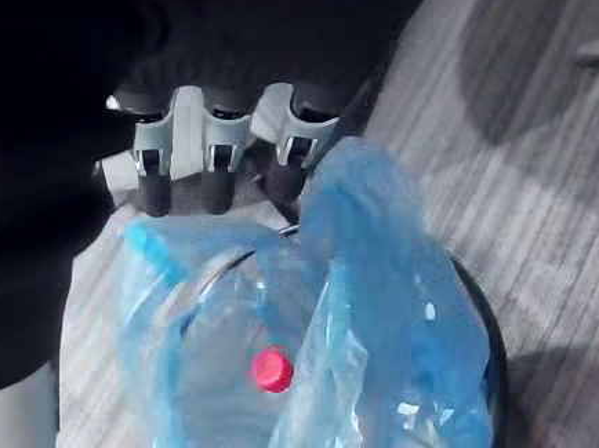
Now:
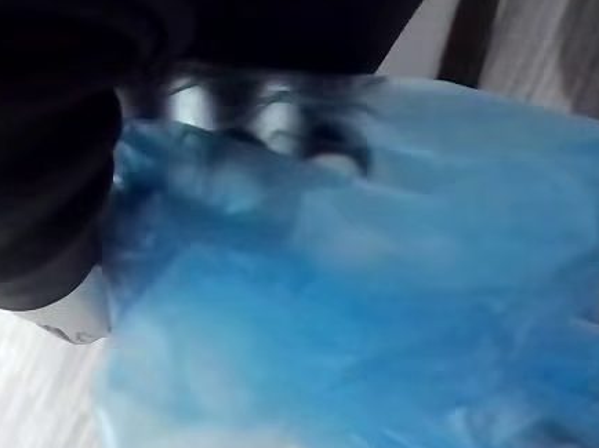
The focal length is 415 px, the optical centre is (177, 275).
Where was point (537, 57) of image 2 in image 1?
[431, 65]
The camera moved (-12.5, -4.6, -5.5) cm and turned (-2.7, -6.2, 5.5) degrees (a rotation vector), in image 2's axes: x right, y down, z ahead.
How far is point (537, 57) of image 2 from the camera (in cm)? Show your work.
Same point in image 1: (431, 65)
Lens distortion: too large to triangulate
Estimated depth: about 57.9 cm
